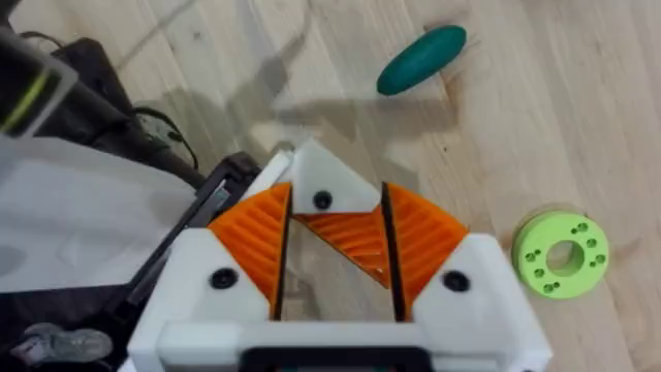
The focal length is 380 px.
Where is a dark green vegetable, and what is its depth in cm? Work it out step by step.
Location: (435, 50)
Edges: (379, 91), (463, 28)
Size in pixels = √((463 - 379)² + (91 - 28)²) = 105 px
True size ≈ 9.0 cm
Distance from the camera = focal length · true size / size in pixels = 380 · 9.0 / 105 = 32.6 cm
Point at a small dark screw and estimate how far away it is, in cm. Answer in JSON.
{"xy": [223, 278], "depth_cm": 12.1}
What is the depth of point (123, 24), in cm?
36.0
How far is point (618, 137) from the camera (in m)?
0.374
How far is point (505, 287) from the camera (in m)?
0.117
